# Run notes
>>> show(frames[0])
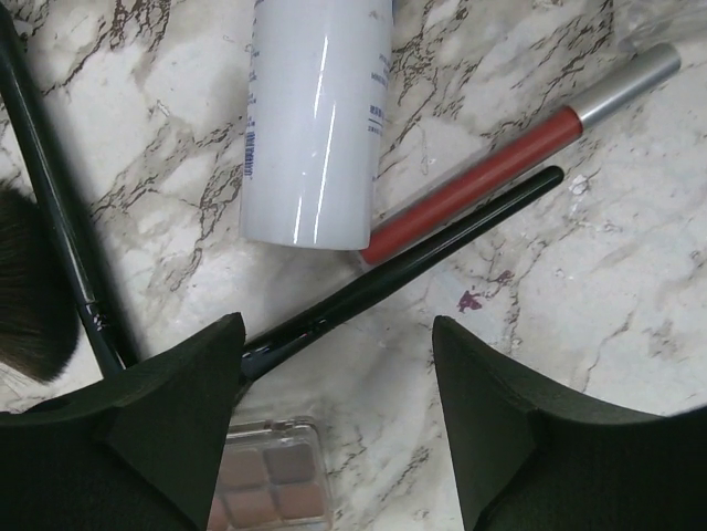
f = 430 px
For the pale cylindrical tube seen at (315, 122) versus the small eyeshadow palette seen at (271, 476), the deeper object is the small eyeshadow palette.
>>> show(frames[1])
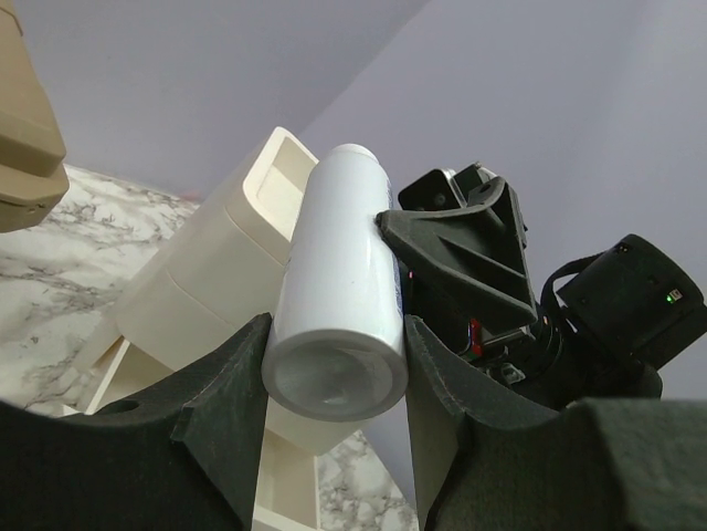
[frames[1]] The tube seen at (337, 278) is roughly 0.041 metres across.
